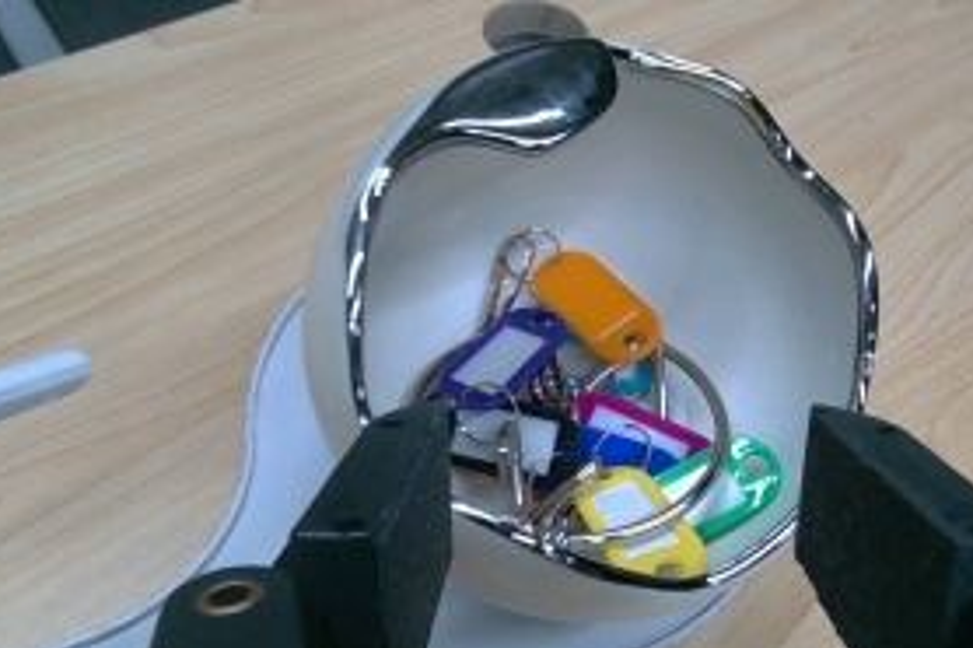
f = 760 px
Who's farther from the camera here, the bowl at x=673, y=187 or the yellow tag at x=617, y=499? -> Looks like the bowl.
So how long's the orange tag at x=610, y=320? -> That's around 1.6 inches.
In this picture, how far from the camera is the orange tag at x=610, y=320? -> It's about 8.7 inches away.
